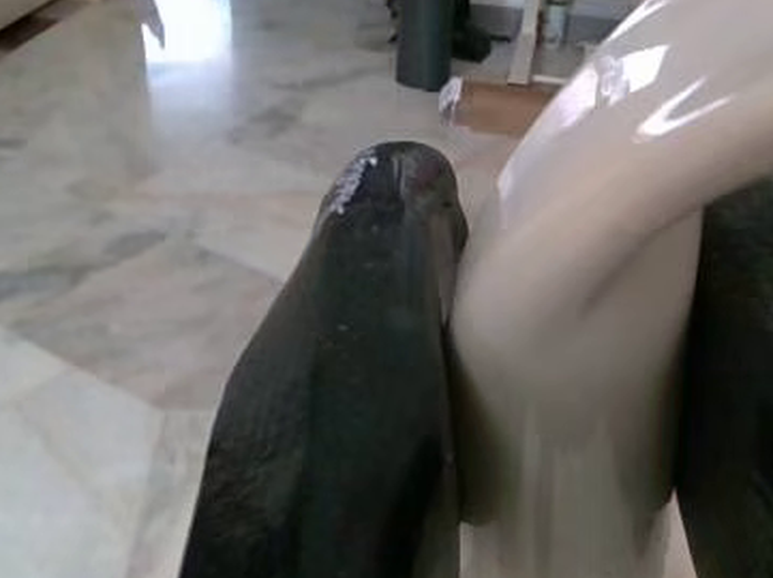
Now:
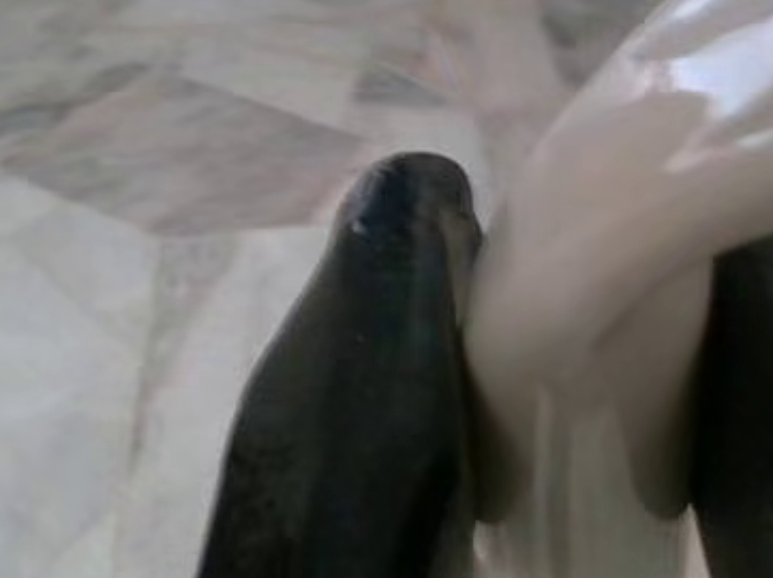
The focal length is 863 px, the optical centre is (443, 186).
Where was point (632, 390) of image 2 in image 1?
on the gripper
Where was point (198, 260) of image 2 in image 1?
[198, 437]
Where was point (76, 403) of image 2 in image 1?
out of view
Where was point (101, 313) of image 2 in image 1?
[96, 489]
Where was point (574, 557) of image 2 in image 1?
on the gripper
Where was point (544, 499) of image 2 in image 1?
on the gripper
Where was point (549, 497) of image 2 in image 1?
on the gripper
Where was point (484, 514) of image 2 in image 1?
on the gripper
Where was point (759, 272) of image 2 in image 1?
on the gripper
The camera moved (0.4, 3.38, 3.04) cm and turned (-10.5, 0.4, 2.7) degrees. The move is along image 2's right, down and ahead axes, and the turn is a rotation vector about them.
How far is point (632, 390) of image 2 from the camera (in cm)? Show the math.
Same point in image 1: it moves with the camera, so can't triangulate
Depth by eye ≈ 6.4 cm
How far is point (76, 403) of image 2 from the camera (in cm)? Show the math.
Same point in image 1: out of view, so can't triangulate
Depth by eye ≈ 89.5 cm
